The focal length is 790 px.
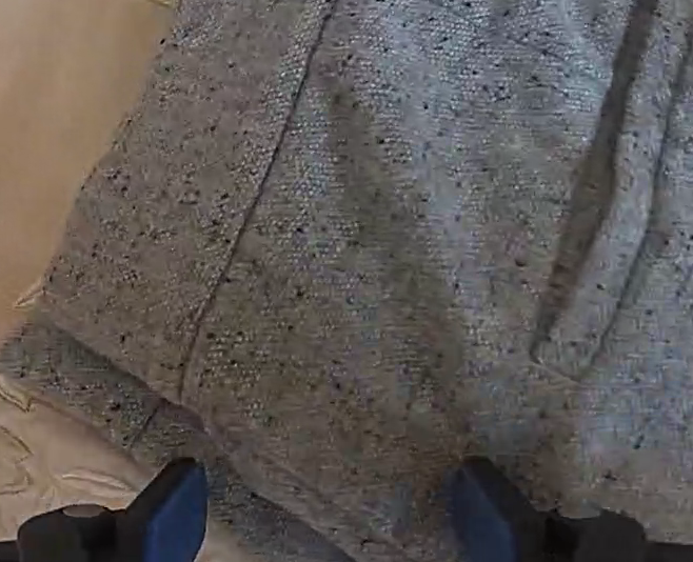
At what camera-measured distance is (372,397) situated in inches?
6.23

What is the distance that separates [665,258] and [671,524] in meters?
0.06

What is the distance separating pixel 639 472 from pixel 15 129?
18.2cm

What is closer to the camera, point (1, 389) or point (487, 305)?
point (487, 305)

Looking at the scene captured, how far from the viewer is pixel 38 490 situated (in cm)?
18.3

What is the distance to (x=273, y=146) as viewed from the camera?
164 millimetres

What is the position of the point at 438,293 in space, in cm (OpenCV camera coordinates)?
(1.8, 0.2, 15.7)

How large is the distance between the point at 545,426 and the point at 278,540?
0.214ft

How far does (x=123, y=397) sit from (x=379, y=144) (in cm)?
7.9

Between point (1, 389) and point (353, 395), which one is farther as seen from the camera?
point (1, 389)

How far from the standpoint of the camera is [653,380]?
0.15m

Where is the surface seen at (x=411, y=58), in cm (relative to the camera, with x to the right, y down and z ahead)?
(1.4, -4.9, 16.9)

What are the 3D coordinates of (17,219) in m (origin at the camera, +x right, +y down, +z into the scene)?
(-0.089, -0.017, 0.200)

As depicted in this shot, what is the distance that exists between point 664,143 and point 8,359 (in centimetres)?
16.4

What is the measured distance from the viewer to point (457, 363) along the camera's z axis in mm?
155

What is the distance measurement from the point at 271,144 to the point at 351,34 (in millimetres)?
32

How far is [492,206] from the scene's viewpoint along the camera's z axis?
16.1 cm

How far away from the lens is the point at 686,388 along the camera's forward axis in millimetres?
152

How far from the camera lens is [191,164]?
0.16 metres

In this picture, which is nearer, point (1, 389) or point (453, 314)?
point (453, 314)

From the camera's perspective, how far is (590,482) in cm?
14.7
